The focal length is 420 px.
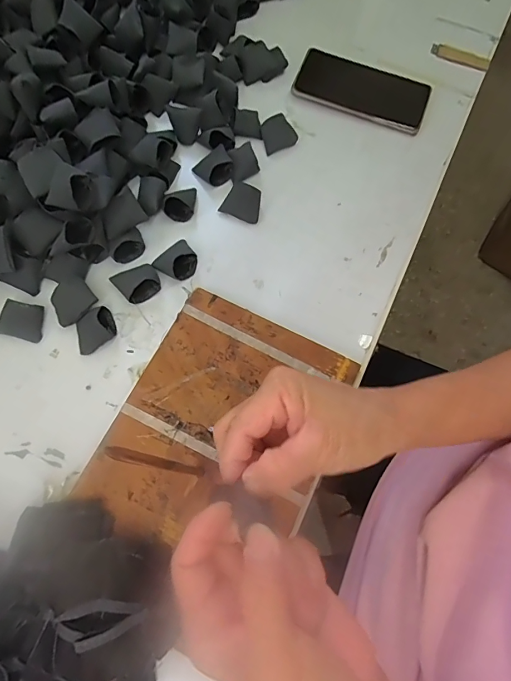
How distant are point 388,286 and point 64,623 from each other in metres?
0.402

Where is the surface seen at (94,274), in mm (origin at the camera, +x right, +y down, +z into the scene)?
(-165, -68, 430)

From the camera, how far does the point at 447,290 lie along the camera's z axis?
128.7 centimetres

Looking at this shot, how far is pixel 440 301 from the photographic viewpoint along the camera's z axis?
1.276 meters

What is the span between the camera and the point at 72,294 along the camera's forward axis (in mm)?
398

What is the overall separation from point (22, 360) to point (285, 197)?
1.051 feet

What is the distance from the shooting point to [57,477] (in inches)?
14.17

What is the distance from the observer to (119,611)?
11.72 inches

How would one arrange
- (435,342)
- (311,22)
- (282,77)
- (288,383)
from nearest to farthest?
1. (288,383)
2. (282,77)
3. (311,22)
4. (435,342)

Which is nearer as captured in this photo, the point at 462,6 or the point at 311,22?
the point at 311,22

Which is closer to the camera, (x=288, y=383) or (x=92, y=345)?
(x=288, y=383)

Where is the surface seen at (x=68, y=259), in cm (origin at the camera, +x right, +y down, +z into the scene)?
(-18.1, -7.8, 40.5)

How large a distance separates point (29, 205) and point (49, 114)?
10.3 cm

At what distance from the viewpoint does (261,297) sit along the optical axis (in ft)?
1.417

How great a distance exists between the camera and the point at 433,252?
51.40 inches

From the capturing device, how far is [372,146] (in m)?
0.503

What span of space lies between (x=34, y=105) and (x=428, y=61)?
1.630 ft

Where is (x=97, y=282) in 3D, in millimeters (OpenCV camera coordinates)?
(-161, -59, 427)

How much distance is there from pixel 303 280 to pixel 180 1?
0.378m

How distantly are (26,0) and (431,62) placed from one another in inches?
19.68

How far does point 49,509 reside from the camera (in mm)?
343

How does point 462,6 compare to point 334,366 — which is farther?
point 462,6

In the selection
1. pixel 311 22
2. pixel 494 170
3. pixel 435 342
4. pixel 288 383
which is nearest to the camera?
pixel 288 383
